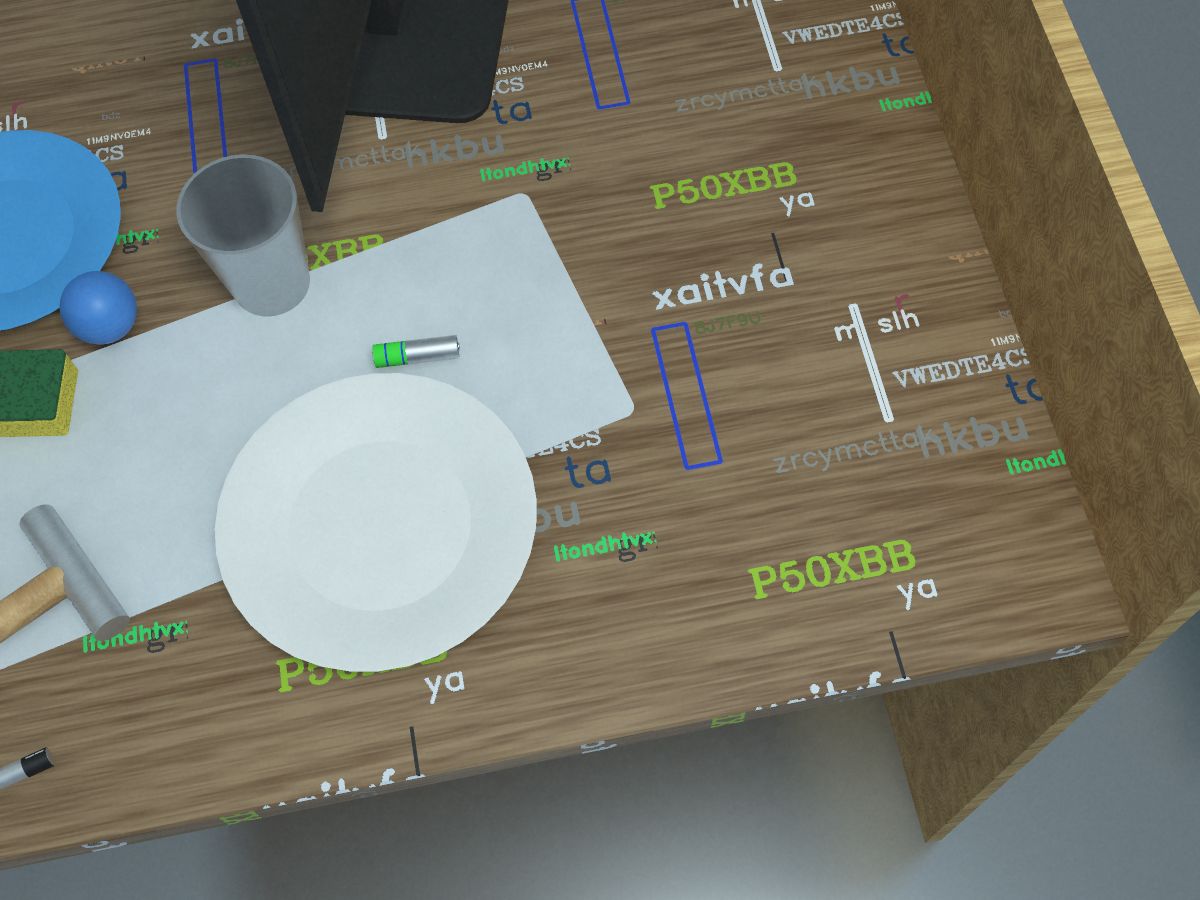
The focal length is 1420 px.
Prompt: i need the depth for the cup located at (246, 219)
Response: Around 1110 mm.

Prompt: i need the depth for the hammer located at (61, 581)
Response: Around 1008 mm.

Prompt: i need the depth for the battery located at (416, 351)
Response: Around 1088 mm.

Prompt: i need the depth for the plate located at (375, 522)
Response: Around 1043 mm.

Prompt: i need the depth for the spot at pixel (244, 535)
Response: Around 1030 mm.

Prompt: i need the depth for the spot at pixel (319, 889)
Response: Around 1709 mm.

